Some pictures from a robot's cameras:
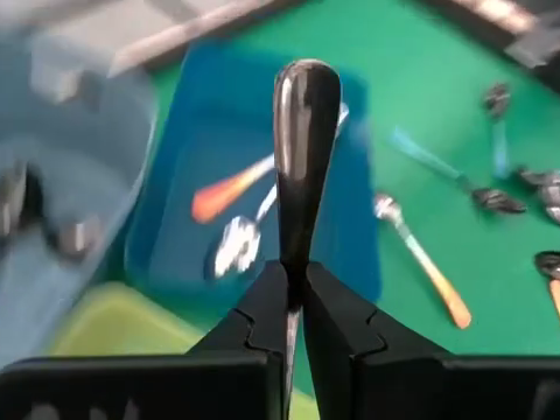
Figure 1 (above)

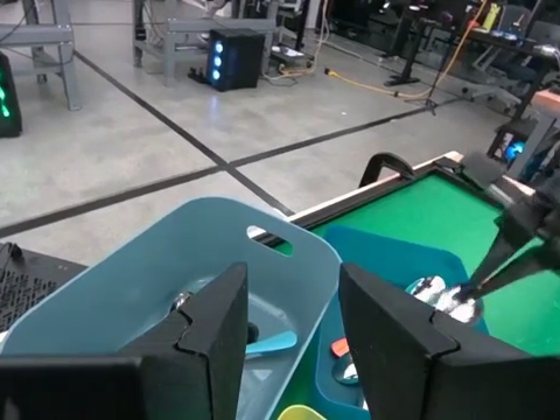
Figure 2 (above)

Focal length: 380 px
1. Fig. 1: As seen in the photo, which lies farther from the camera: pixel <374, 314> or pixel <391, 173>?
Pixel <391, 173>.
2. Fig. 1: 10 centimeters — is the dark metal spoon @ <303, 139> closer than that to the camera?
Yes.
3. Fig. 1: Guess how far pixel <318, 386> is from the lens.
About 8.2 centimeters.
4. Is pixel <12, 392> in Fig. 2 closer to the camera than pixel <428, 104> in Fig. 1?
Yes.
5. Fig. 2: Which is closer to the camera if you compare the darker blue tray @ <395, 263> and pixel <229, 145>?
The darker blue tray @ <395, 263>.
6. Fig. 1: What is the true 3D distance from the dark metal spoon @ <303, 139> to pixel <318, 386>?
About 5.5 centimeters.
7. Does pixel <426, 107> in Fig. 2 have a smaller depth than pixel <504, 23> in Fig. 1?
No.
